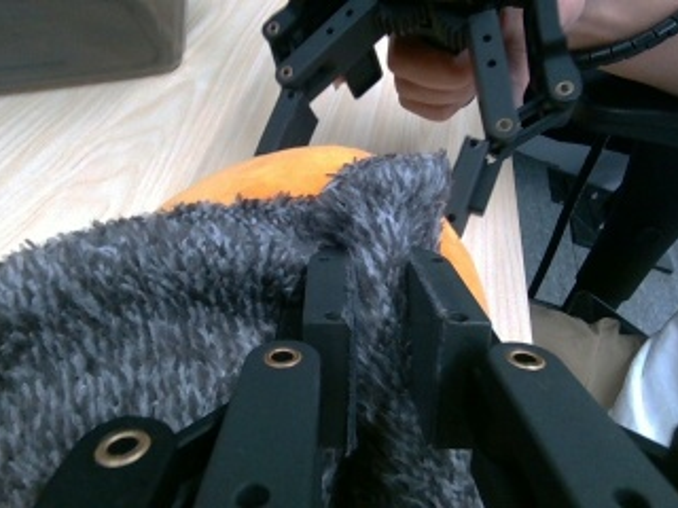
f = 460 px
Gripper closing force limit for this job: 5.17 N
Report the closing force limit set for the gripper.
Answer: The closing force limit is 5.17 N.
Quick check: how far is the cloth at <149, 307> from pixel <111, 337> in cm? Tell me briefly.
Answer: Roughly 1.0 cm in a straight line.
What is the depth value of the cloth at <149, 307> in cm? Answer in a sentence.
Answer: I'd estimate 9.7 cm.
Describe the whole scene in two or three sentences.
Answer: In the foreground, a black gripper has its jaws on either side of a fold of shaggy dark gray fabric, which lies over something smooth and orange. A second black gripper is on the far side of the orange item, with a person's hand close to it. The work takes place on a pale wood-grain table, with a gray floor visible at the right.
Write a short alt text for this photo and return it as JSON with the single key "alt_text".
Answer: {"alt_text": "Black gripper jaws closing around a fold of fuzzy gray fabric, with a second gripper near a person's hand"}
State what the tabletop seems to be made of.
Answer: The tabletop seems to be made of light wood or a wood-look laminate.
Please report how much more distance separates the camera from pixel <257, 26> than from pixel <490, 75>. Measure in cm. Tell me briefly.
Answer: by 22.8 cm
